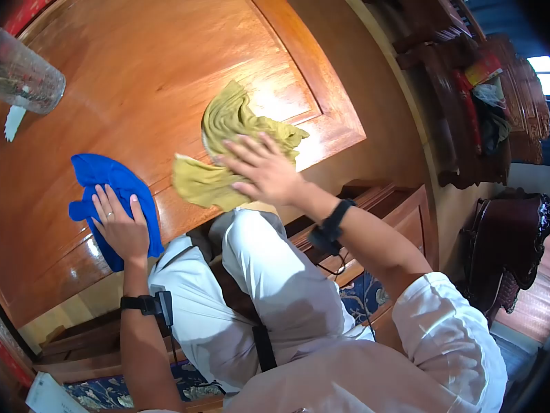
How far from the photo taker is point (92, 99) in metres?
0.28

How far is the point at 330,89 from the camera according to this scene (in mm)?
436

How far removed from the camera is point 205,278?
0.51m

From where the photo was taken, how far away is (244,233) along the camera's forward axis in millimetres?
437

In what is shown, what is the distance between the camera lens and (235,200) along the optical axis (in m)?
0.40

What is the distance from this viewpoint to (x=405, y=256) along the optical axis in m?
0.27

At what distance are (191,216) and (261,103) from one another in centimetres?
26.4

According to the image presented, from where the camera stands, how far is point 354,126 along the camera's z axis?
1.515 ft

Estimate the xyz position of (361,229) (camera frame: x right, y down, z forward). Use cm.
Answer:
(13.6, 3.5, 31.0)

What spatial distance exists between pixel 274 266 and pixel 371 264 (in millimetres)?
197

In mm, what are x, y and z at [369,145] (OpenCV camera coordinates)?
(568, -358, 1130)

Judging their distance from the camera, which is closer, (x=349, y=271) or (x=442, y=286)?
(x=442, y=286)

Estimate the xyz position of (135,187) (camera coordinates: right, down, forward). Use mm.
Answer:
(-263, -35, 339)

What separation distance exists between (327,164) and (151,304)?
99.0 centimetres

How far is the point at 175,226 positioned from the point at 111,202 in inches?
5.59

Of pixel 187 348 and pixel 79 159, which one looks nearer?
pixel 79 159

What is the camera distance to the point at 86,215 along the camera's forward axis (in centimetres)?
30.7

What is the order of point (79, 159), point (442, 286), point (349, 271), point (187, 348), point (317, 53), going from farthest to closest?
point (349, 271), point (317, 53), point (187, 348), point (79, 159), point (442, 286)

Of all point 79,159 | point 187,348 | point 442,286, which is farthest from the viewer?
point 187,348

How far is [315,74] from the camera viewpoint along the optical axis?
42.1cm

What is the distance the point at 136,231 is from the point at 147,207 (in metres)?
0.05

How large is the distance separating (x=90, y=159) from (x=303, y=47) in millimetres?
545
